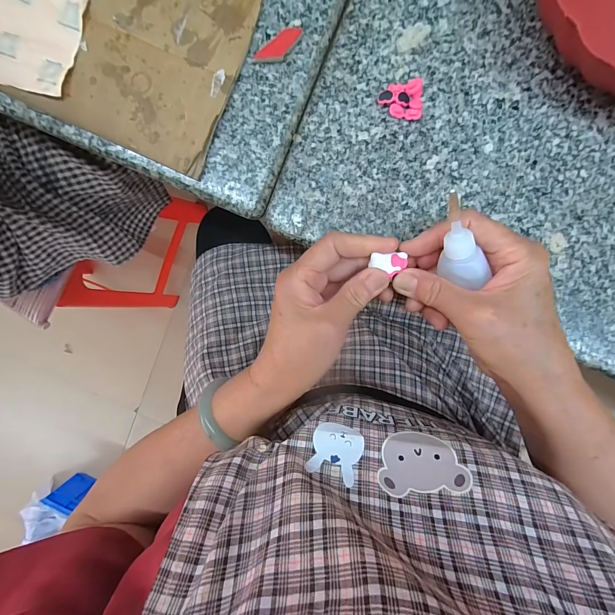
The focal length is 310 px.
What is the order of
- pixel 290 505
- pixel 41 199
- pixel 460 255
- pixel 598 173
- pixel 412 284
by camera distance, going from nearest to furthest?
pixel 290 505
pixel 460 255
pixel 412 284
pixel 598 173
pixel 41 199

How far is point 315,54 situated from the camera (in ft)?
0.790

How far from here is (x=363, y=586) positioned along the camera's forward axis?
0.409ft

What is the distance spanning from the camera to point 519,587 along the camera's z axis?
0.143m

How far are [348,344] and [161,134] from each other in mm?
288

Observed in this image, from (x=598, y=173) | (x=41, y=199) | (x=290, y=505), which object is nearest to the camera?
(x=290, y=505)

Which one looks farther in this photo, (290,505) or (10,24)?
(10,24)

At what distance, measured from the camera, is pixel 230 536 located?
0.511ft

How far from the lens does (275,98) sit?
247mm

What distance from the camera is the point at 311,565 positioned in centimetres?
13.7

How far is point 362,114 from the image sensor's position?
9.68 inches

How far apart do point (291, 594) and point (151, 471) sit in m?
0.171

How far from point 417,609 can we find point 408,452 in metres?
0.083

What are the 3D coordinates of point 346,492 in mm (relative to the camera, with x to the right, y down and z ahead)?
(22, 104, 177)

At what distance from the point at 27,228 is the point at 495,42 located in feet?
1.898

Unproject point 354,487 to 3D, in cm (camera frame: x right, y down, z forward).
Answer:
(2.7, 10.3, 18.0)

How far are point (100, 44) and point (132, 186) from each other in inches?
10.43

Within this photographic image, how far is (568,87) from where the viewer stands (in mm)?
232

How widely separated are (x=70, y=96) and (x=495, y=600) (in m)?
0.421

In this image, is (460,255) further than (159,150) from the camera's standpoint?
No

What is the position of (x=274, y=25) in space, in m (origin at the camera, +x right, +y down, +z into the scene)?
(-0.025, -0.215, 0.240)

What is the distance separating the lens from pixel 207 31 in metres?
0.237

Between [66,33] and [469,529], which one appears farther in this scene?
[66,33]
